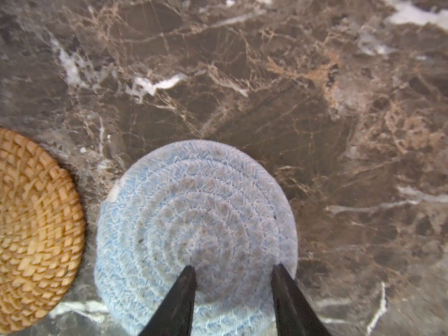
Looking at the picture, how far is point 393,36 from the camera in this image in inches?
3.59

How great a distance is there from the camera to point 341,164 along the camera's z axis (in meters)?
0.096

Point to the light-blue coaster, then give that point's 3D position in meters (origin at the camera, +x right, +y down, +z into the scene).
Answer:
[195,221], at (-0.014, 0.025, 0.096)

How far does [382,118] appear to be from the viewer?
93 mm

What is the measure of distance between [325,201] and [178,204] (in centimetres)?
7.7

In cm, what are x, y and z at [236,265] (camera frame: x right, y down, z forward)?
(0.7, 4.7, 9.5)

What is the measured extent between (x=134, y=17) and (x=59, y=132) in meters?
0.071

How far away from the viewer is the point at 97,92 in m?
0.106

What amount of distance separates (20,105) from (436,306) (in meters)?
0.247

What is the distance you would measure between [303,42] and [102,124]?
0.114 m

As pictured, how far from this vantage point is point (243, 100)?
9.9 cm

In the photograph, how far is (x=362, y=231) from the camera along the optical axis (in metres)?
0.096

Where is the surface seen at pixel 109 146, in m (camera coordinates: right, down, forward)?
(-0.062, -0.011, 0.107)

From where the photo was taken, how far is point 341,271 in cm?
9.7

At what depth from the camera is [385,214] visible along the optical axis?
0.309 feet
